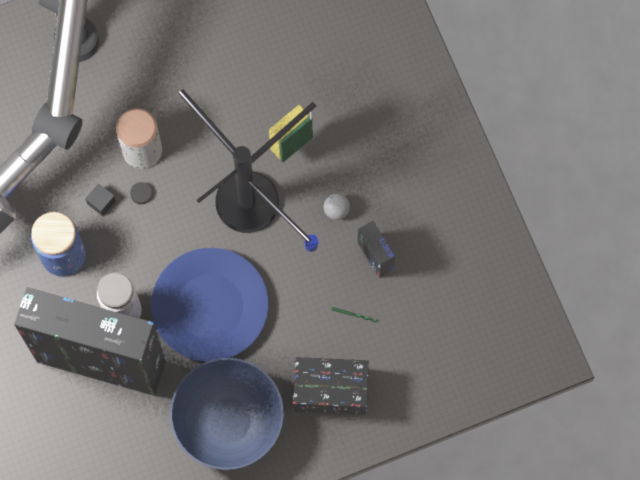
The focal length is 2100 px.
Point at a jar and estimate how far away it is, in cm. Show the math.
Location: (118, 295)
Endpoints: (98, 287), (138, 298)
Size in the image = sqrt((138 - 98)**2 + (298 - 287)**2) = 41 px
Physical size ~ 6.5 cm
Distance from the camera = focal length * physical size / size in the image = 2100 * 6.5 / 41 = 332.9 cm
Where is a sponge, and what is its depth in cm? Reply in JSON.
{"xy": [292, 136], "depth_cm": 335.5}
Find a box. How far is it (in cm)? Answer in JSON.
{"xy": [91, 341], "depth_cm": 313.5}
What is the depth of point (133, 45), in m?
3.547
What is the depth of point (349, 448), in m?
3.362
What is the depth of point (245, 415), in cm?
337.2
